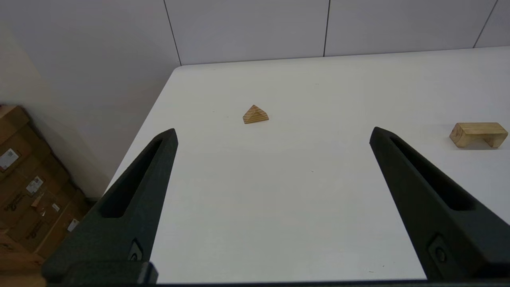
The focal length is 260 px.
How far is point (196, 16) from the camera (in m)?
0.637
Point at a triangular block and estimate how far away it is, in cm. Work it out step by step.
Position in the image: (255, 114)
Edges: (244, 115), (264, 111)
Span in pixels = √((264 − 244)² + (115 − 111)²) = 20 px
Physical span ≈ 4.0 cm
Distance from the camera = focal length × physical span ÷ span in pixels = 260 × 4.0 ÷ 20 = 52.0 cm
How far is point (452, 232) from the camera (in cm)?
7.0
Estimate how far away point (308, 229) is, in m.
0.322
